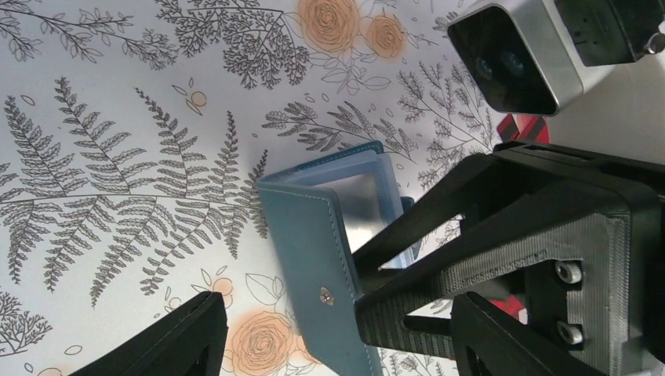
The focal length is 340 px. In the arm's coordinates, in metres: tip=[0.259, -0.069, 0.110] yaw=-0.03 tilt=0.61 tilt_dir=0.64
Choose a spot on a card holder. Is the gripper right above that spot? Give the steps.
Card holder: at (331, 200)
Spot straight below the gripper: (249, 237)
Error right in the picture ≈ 0.014 m
Error up in the picture ≈ 0.026 m
Picture right, in the arm's axes = (cos(yaw), sin(yaw)) = (cos(-0.03), sin(-0.03)) = (1.000, -0.030)
Picture up, in the arm's axes = (-sin(yaw), cos(yaw)) = (0.030, 1.000)
Move = error right × picture right + error up × picture up = 0.014 × (1.000, -0.030) + 0.026 × (0.030, 1.000) = (0.015, 0.026) m
Target = tip + move = (0.259, -0.069) + (0.015, 0.026) = (0.274, -0.043) m
Length of the move = √(0.015² + 0.026²) = 0.030 m
Lined up (within 0.02 m)? 0.030 ≥ 0.02, so no
